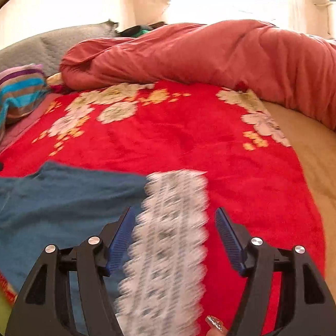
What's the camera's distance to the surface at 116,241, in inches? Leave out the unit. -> 3
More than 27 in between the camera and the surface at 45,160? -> no
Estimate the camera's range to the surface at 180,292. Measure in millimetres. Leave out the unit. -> 97
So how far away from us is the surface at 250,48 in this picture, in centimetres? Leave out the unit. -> 34
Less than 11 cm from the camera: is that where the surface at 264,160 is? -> no
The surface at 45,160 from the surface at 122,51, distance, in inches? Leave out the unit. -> 20
